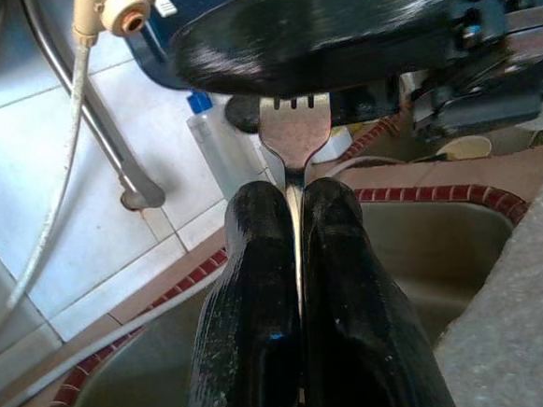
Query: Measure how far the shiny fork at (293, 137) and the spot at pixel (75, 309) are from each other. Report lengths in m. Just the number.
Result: 0.455
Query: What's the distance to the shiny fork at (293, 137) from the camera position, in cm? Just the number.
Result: 11.3
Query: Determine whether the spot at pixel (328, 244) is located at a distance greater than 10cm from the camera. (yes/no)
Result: No.
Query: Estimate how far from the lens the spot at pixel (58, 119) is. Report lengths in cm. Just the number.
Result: 45.4
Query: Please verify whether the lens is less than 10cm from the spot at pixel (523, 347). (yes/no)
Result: No.
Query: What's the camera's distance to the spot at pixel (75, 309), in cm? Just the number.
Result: 46.3
